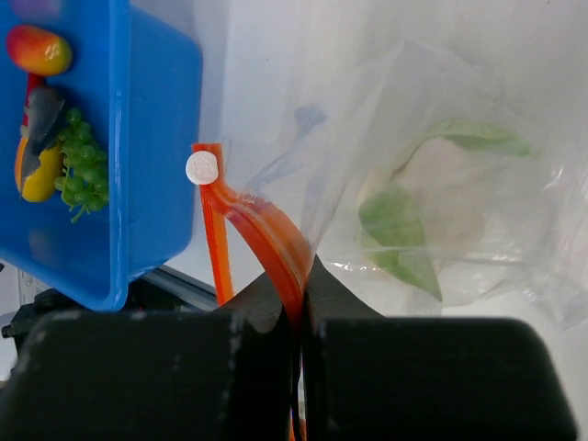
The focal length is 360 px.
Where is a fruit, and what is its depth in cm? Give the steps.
Location: (38, 50)
Endpoints: (31, 73), (45, 30)
Span in pixels = √((45 - 31)² + (73 - 30)²) = 45 px
Physical span ≈ 5.9 cm
Depth = focal length × physical span / span in pixels = 360 × 5.9 / 45 = 47.2 cm
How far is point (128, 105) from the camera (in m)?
0.305
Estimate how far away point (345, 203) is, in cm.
36.2
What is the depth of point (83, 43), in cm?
48.4
